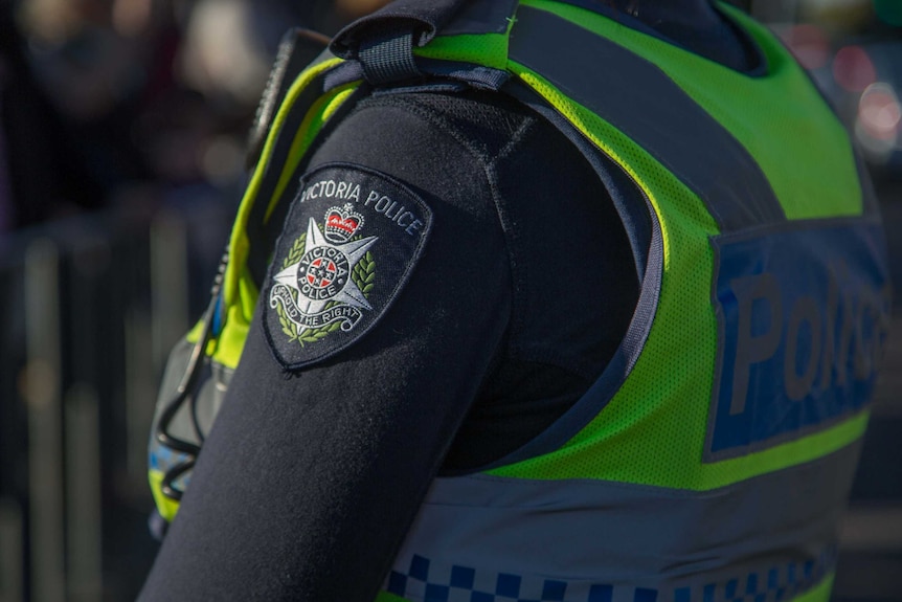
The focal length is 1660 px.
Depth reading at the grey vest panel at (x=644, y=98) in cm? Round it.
Around 86 cm.
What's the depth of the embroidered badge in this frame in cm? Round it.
Around 81 cm.
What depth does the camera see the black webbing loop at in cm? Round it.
83 cm.
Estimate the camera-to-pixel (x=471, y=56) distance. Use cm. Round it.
Pixel (x=471, y=56) sits about 83 cm away.
